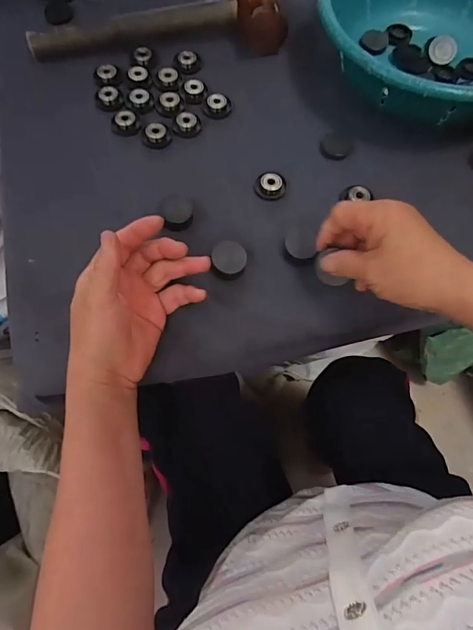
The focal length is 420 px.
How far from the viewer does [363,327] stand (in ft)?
1.423

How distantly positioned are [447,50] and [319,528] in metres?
0.554

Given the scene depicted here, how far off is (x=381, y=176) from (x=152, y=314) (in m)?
0.288

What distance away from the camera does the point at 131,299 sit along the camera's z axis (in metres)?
0.342

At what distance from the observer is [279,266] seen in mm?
397

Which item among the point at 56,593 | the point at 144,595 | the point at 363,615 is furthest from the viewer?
the point at 144,595

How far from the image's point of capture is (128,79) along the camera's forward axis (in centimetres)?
48.8

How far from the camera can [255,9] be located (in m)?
0.478

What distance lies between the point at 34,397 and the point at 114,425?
0.095 meters

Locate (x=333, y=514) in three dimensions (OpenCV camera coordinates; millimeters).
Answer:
(76, 156, 330)

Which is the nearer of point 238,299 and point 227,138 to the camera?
point 238,299

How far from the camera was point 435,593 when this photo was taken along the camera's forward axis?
203 mm

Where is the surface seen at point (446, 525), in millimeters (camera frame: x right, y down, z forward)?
(119, 120, 239)

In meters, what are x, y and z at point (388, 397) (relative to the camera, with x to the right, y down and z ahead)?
(0.181, 0.098, 0.502)

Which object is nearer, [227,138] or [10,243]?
[10,243]

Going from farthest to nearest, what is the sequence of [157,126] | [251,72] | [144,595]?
[251,72], [157,126], [144,595]

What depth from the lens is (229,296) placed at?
1.263 ft

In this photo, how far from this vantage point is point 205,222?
42.8 cm

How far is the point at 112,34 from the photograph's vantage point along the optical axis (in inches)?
19.79

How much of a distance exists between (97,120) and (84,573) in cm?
43.6

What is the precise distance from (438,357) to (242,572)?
597 mm

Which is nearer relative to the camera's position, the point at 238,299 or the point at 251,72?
the point at 238,299

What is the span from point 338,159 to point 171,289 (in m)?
0.243
